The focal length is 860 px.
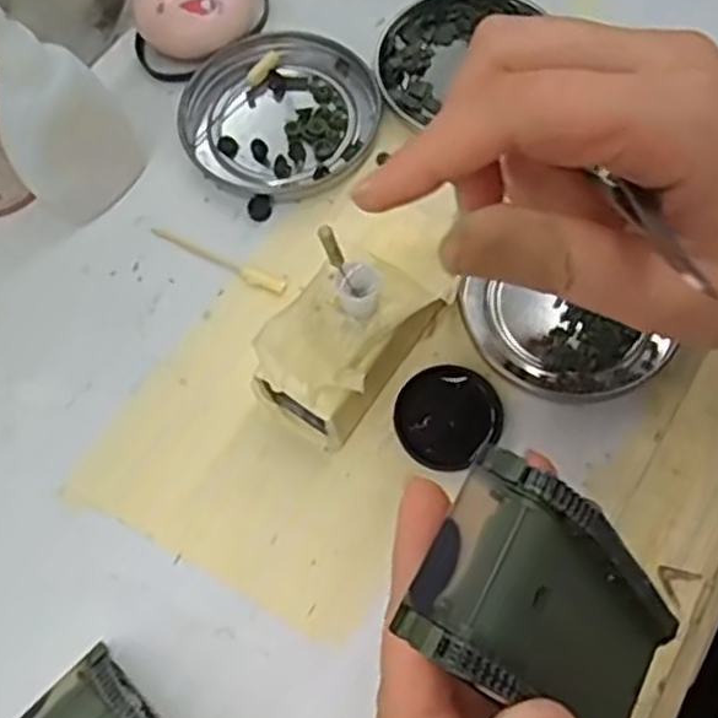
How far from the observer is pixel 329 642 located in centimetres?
27.3

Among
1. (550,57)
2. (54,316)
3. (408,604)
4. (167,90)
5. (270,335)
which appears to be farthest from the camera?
(167,90)

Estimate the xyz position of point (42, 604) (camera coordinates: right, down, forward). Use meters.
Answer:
(-0.100, 0.078, 0.285)

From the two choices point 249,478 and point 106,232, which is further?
point 106,232

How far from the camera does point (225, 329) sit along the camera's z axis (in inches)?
12.46

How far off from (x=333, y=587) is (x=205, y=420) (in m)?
0.07

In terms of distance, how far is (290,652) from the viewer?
0.27 m

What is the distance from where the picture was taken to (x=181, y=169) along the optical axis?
0.34 metres

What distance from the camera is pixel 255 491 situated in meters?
0.29

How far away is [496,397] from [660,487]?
6.2cm

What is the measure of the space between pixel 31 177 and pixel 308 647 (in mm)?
191

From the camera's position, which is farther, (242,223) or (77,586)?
(242,223)

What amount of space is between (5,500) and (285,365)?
4.32 inches

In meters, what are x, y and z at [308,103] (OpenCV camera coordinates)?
(-0.021, -0.106, 0.352)

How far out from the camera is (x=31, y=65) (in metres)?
0.28

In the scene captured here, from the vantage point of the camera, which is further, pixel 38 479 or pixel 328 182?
pixel 328 182

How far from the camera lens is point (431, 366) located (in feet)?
0.98

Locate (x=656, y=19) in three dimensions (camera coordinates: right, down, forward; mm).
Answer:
(133, -153, 371)

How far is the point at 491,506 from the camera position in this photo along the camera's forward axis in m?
0.18

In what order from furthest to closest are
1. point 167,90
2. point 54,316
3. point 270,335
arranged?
point 167,90
point 54,316
point 270,335

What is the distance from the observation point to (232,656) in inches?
10.85

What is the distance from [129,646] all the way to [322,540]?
67 millimetres
